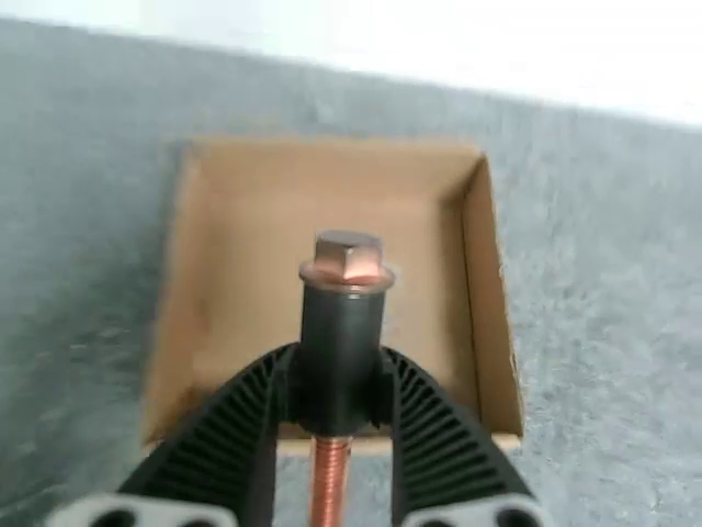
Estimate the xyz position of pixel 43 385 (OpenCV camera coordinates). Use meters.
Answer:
(-0.164, 0.063, 0.254)

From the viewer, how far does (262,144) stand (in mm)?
261

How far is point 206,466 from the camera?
80mm

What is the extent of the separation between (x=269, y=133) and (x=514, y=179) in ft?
0.54

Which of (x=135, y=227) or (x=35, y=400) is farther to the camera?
(x=135, y=227)

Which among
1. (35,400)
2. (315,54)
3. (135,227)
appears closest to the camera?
(35,400)

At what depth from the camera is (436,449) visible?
3.46 inches

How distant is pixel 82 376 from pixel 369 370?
0.684 feet

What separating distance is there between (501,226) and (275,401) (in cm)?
23.7

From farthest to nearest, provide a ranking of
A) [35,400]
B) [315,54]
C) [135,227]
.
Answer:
[315,54], [135,227], [35,400]

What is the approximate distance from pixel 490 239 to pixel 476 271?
0.080ft

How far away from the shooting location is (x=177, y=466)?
0.08 metres

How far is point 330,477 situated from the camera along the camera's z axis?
0.12 meters

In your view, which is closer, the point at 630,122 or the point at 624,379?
the point at 624,379

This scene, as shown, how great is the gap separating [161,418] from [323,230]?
0.14 m

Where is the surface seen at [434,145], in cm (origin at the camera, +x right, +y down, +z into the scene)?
(3.8, -6.3, 26.5)

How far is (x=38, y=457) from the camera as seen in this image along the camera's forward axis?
24.0 centimetres

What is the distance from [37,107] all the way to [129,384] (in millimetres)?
204

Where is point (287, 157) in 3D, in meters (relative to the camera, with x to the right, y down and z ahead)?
(-0.041, -0.057, 0.267)

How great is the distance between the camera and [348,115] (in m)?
0.34

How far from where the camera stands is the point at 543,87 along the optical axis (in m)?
0.33

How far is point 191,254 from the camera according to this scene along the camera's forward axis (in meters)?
0.26

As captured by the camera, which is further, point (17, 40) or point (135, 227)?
point (17, 40)
